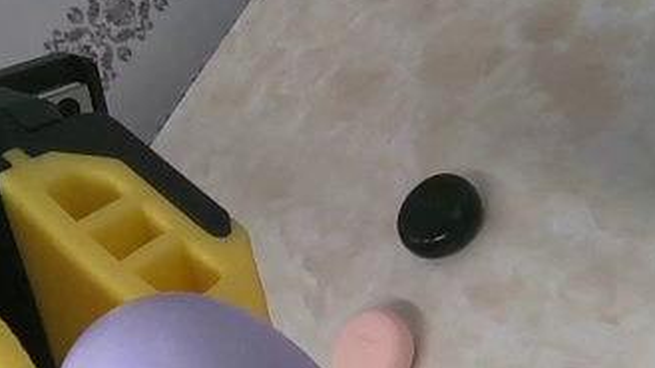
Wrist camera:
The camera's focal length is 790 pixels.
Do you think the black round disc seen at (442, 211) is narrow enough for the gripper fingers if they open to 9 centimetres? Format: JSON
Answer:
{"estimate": true}
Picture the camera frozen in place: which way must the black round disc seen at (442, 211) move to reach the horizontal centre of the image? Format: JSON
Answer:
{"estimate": "left"}
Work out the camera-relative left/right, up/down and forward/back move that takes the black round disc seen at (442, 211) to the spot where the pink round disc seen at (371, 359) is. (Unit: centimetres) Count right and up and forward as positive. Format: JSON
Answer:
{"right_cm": -3.8, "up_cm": -7.5, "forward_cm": -1.9}
